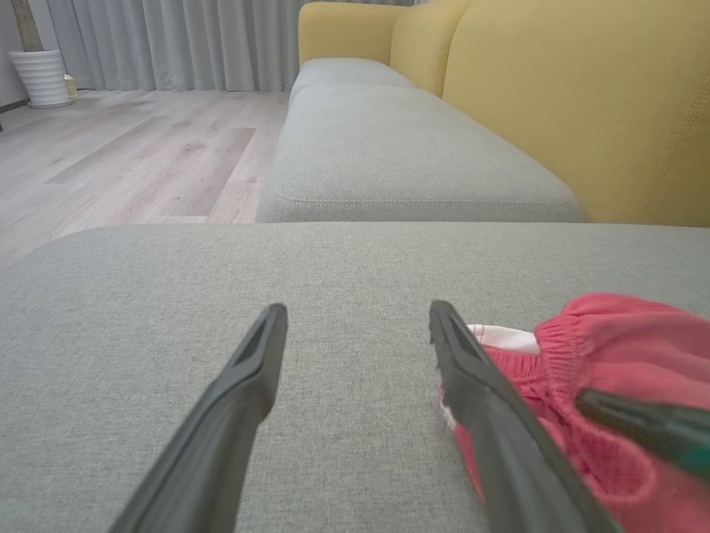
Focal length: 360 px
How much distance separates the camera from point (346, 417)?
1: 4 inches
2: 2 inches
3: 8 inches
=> 3
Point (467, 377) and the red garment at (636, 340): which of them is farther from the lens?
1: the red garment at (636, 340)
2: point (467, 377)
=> 1
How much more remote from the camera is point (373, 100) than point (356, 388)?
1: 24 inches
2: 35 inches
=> 2
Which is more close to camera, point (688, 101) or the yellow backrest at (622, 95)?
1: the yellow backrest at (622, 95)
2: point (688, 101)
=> 2
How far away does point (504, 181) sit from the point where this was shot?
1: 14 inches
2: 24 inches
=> 2
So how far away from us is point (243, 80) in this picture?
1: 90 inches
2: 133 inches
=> 2
